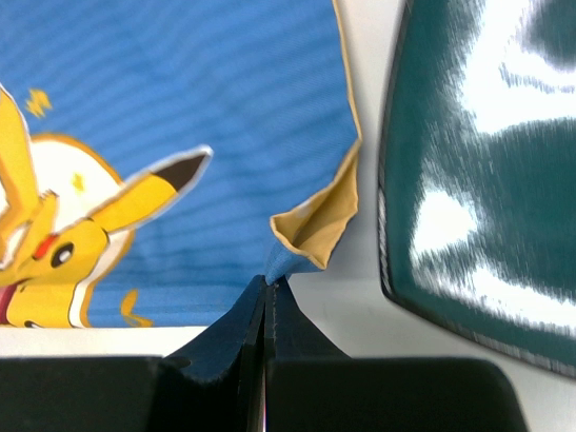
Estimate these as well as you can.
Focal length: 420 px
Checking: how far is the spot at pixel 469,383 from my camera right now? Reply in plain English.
Its depth is about 0.032 m.
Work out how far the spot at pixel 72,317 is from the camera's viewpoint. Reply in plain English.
Approximately 0.223 m.
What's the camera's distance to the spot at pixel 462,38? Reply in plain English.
The spot at pixel 462,38 sits about 0.148 m away.
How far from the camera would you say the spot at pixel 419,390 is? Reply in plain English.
Roughly 0.031 m.
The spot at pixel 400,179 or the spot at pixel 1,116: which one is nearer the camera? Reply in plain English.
The spot at pixel 400,179, I think.
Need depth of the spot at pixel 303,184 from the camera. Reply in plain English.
I'd estimate 0.183 m.
